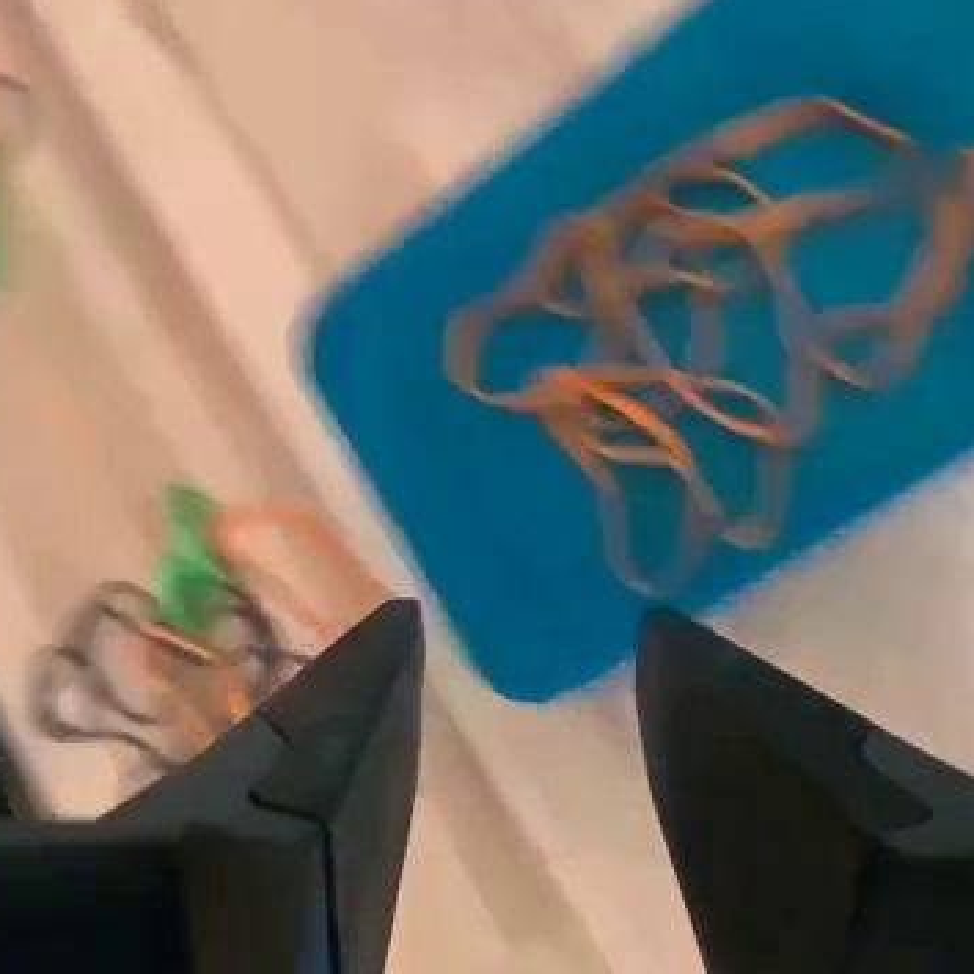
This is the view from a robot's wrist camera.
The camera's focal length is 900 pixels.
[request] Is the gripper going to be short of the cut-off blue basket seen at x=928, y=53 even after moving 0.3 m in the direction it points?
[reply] no
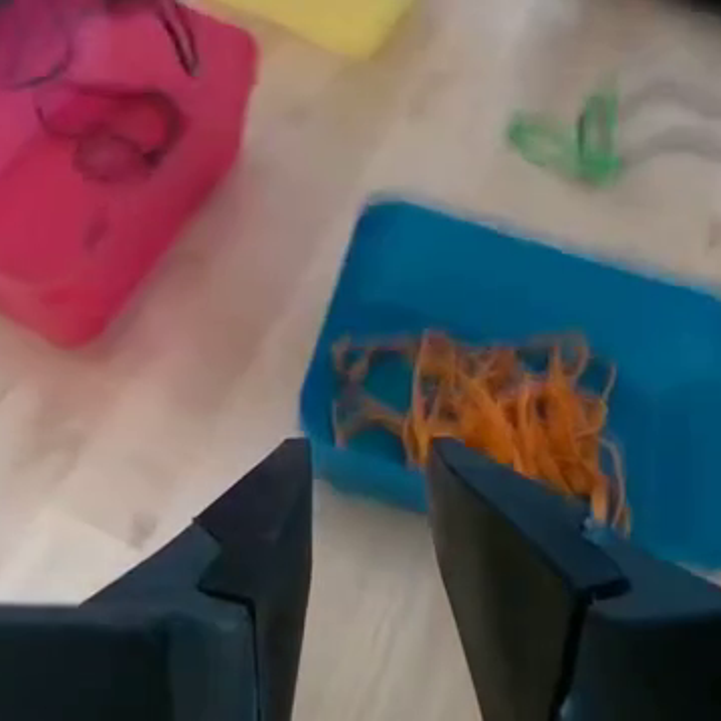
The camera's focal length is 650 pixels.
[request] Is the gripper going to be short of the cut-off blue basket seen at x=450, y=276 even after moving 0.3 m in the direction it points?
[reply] no
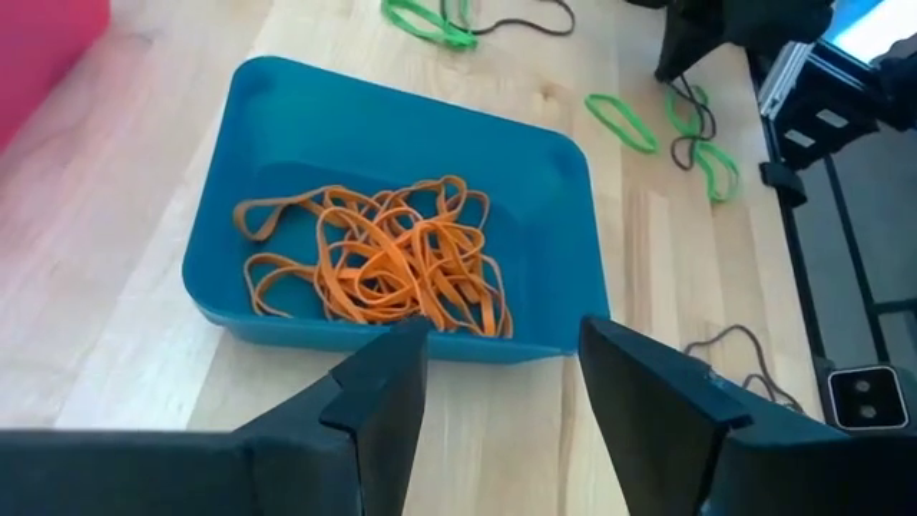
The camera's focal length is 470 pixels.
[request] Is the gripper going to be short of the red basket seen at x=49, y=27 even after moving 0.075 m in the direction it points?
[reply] yes
